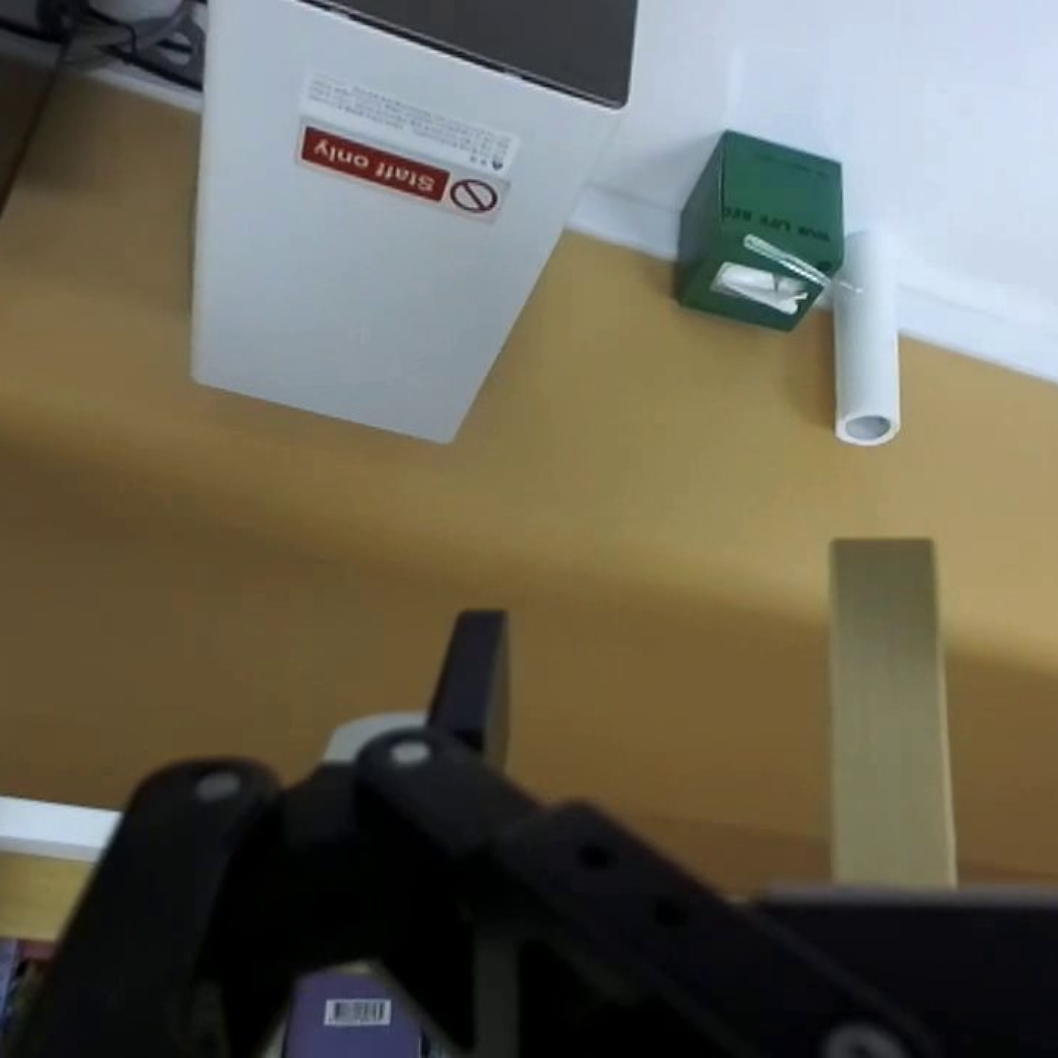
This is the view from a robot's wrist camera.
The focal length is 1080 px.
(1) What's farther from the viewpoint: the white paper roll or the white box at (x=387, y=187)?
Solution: The white paper roll
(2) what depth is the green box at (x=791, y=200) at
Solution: 96.7cm
